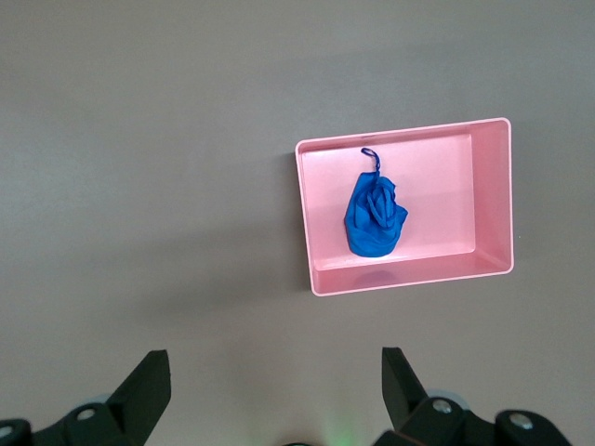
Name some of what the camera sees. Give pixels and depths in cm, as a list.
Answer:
- pink bin [492, 195]: 58.9 cm

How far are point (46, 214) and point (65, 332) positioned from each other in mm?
228

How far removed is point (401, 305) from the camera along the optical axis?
677mm

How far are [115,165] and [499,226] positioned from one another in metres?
0.656

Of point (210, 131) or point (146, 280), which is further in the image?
point (146, 280)

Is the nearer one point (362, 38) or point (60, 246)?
point (362, 38)

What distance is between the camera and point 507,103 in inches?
24.11

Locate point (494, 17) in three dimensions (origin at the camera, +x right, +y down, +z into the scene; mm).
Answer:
(320, -342, 587)

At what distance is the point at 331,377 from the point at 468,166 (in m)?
0.471

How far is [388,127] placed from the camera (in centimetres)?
61.8

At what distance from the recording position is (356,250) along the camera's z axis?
2.118 ft

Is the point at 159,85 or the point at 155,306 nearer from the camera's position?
the point at 159,85

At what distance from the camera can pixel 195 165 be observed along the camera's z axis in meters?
0.626

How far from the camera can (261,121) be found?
0.614 metres

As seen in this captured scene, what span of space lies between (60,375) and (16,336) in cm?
11.1

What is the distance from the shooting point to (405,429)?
0.093 meters

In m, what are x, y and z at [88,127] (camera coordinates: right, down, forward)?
(-0.362, -0.166, 0.612)

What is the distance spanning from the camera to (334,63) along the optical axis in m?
0.598
